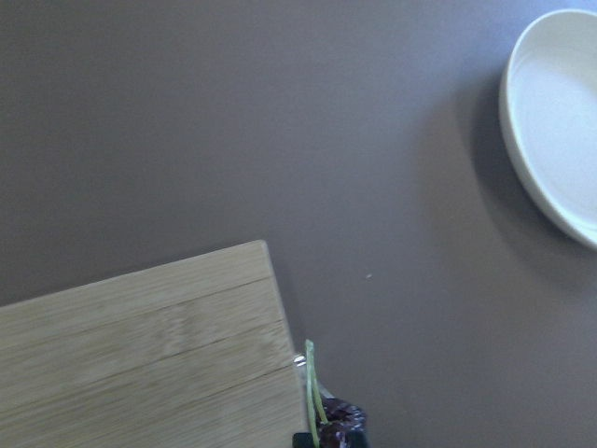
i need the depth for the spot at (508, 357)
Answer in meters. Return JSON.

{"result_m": 0.285}

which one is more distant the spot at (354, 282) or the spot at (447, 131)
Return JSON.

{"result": "spot at (447, 131)"}

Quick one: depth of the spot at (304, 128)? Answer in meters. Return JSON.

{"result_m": 0.277}

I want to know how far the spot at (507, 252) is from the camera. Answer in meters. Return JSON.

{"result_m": 0.305}

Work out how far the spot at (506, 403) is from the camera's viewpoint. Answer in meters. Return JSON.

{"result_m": 0.277}

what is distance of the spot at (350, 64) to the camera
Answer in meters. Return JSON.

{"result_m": 0.299}

